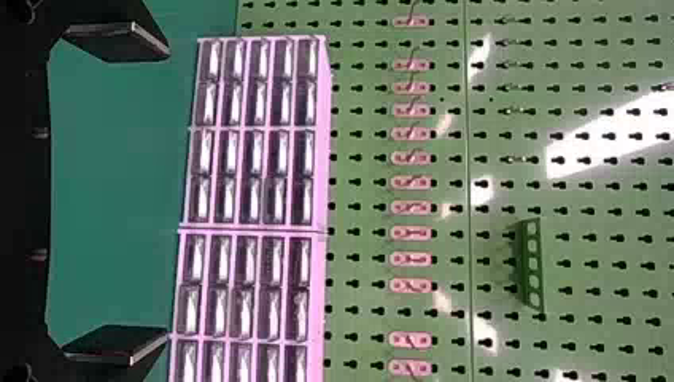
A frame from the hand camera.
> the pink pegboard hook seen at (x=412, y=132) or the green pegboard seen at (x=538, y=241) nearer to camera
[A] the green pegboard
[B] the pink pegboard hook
[A] the green pegboard
